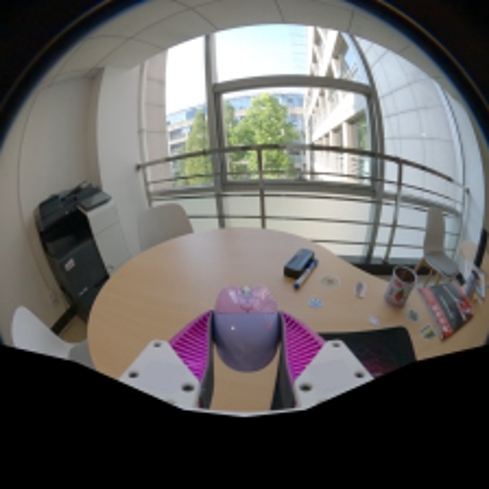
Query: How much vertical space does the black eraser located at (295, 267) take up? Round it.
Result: ~4 centimeters
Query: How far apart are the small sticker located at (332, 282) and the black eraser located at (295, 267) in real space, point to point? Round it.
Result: ~11 centimeters
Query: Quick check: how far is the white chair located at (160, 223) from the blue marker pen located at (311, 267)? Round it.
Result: ~98 centimeters
